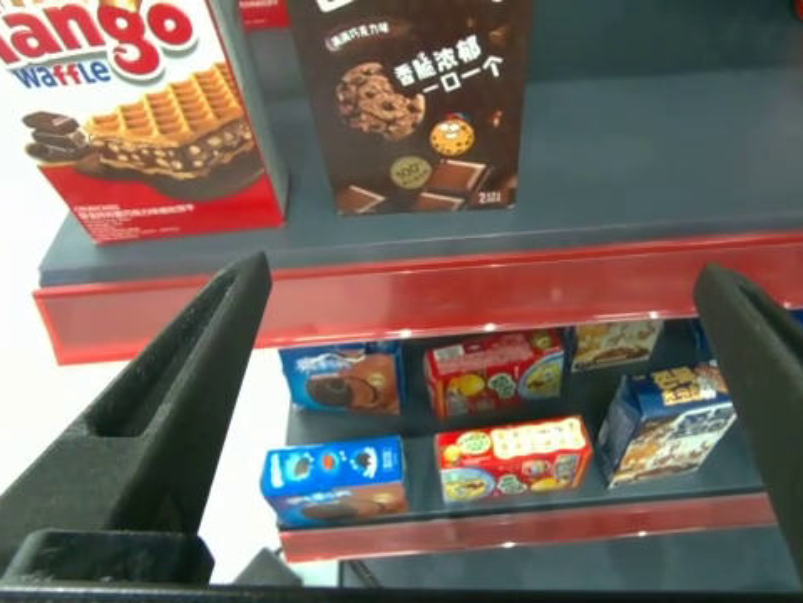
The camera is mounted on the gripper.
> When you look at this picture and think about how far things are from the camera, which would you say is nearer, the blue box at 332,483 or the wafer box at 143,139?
The wafer box.
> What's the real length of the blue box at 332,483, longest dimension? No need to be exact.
12 cm.
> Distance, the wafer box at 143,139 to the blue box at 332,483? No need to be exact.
34 cm.
